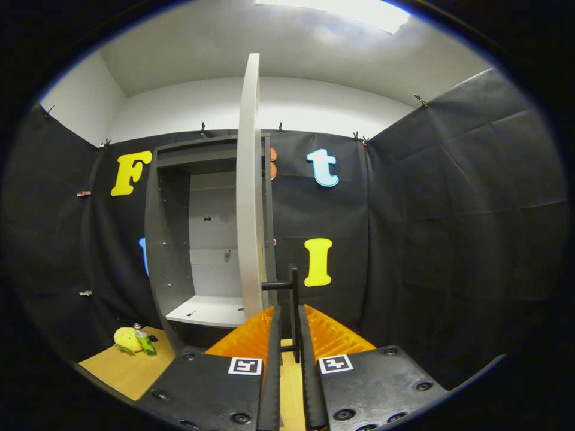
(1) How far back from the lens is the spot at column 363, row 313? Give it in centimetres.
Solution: Its depth is about 97 cm.
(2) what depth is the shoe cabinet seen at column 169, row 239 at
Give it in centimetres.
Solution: Estimated at 61 cm.
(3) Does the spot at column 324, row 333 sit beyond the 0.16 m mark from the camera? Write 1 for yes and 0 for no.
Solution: 0
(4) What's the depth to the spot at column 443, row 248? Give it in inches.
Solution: 23 in, roughly.
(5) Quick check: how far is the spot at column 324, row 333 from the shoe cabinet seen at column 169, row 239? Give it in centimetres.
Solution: Straight line: 68 cm.
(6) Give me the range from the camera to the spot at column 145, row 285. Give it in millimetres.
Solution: Looks like 757 mm.
